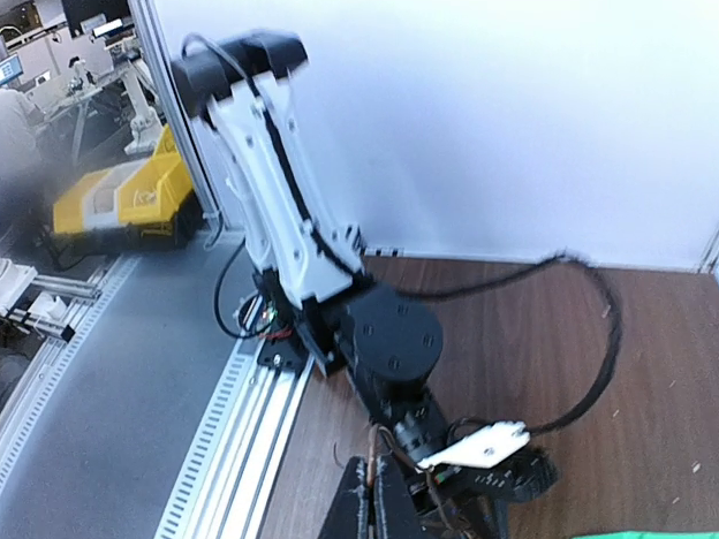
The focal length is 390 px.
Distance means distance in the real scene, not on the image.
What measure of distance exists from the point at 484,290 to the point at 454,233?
0.14 metres

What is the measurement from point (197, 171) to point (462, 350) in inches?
22.10

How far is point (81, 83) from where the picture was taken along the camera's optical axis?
231.9 cm

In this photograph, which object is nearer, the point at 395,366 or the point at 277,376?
the point at 395,366

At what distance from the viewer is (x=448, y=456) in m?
0.23

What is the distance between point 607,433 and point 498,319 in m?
0.23

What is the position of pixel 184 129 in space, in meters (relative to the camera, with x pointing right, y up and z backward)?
(-0.313, 0.250, -0.623)

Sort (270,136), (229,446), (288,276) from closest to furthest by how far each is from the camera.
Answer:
(270,136) < (288,276) < (229,446)

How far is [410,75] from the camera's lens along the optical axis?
0.50m

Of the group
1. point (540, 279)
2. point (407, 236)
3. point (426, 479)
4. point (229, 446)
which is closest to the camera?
point (426, 479)

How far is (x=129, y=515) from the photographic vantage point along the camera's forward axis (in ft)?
1.23

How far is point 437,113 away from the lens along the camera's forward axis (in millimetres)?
532

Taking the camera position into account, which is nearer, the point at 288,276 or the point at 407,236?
the point at 288,276

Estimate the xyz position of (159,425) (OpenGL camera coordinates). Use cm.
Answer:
(-28.2, -22.0, -47.3)

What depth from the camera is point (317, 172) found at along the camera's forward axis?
0.65m

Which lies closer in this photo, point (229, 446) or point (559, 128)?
point (229, 446)

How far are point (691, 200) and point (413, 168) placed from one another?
1.672 ft

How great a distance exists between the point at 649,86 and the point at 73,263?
121.5cm

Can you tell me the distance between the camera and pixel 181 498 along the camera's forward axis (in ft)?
1.30

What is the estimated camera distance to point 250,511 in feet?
1.26

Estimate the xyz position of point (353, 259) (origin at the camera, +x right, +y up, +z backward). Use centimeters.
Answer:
(-0.5, 0.8, -31.5)

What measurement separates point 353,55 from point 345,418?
48.7 cm

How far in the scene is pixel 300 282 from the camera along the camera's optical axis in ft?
0.98
